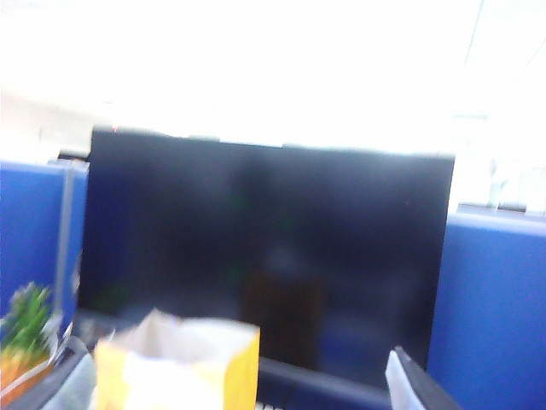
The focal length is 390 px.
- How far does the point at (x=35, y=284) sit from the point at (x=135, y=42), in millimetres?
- 2705 millimetres
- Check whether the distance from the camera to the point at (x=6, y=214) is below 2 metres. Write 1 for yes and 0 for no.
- 1
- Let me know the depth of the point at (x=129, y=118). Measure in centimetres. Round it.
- 369 centimetres
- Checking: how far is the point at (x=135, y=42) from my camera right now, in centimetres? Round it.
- 310 centimetres
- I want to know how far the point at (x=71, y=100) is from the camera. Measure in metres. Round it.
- 3.82 metres
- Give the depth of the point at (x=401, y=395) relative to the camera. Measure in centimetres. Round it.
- 8 centimetres
